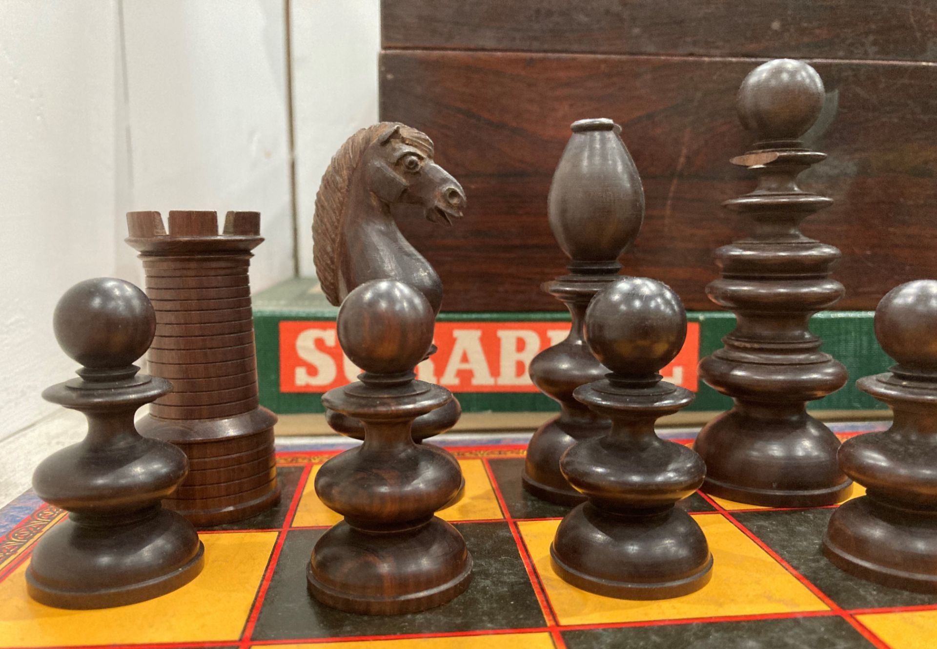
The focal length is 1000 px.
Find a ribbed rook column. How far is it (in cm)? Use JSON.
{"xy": [208, 363], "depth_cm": 21.4}
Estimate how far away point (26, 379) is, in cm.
30.0
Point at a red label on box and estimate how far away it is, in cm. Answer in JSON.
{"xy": [454, 357], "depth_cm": 29.6}
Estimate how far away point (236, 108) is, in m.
0.404
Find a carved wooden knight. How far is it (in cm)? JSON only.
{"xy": [374, 235], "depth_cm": 21.8}
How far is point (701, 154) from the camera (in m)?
0.292
